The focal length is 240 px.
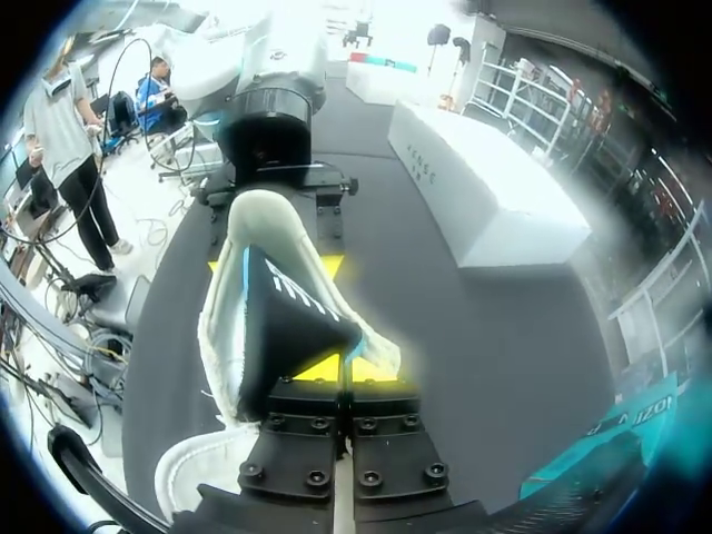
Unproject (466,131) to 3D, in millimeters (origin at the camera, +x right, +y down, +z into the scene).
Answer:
(213, -247, 334)

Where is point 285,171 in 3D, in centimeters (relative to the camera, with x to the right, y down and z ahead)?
(-5.3, -8.1, 18.1)

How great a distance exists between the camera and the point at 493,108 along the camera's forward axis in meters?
2.78

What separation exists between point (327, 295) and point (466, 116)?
1581 mm

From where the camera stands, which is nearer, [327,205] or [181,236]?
[327,205]

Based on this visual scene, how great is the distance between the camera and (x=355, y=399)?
0.07 meters

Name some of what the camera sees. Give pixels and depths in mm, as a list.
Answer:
- tongue [286, 322]: 105 mm

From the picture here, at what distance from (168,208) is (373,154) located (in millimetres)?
1722

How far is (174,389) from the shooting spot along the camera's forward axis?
149 millimetres

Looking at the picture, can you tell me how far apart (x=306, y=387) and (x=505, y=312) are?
0.26 metres

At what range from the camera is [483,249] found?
0.25 metres

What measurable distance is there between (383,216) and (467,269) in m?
0.13

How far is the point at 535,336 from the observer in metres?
0.22

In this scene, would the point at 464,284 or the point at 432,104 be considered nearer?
the point at 464,284

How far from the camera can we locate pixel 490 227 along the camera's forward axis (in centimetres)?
21.9

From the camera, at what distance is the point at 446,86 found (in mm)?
3041

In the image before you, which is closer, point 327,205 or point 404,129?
point 327,205

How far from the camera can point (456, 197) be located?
0.27 m
